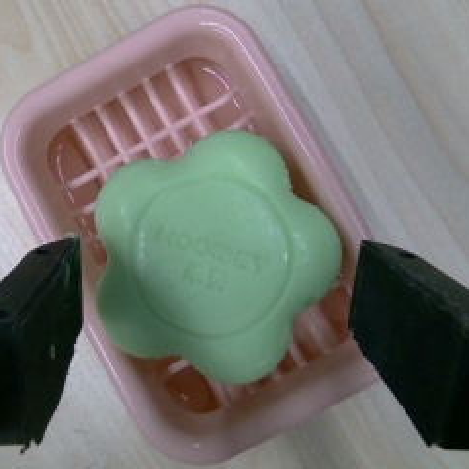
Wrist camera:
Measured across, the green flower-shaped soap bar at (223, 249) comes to 6 centimetres.
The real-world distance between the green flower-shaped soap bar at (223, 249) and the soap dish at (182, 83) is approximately 6 centimetres.
